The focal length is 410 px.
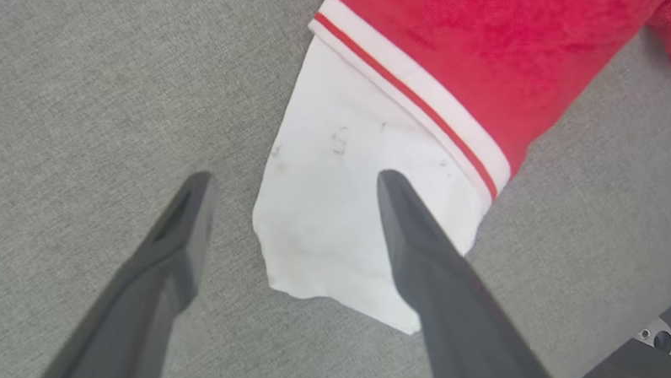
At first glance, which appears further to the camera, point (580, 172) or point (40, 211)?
point (580, 172)

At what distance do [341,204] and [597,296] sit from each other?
0.161 m

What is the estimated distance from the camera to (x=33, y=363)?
7.73 inches

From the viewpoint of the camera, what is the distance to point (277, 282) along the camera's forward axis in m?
0.211

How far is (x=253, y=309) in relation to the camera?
0.211m

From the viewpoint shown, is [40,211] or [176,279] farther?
[40,211]

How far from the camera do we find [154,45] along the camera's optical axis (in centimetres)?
19.8

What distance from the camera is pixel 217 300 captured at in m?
0.207

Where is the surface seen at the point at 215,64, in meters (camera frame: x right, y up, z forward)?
(-0.061, 0.063, 0.201)

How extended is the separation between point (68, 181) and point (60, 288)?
0.170 ft

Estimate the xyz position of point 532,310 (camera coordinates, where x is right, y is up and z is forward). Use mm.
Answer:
(109, -67, 238)

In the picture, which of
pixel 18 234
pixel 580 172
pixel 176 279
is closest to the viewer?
pixel 176 279

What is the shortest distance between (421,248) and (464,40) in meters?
0.141

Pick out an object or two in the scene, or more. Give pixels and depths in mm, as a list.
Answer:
- white sleeve (339,218): 205 mm

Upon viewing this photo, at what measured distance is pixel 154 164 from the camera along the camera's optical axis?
7.83 inches

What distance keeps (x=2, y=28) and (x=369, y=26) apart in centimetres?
18.5

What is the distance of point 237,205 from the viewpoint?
205 mm

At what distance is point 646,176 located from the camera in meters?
0.241
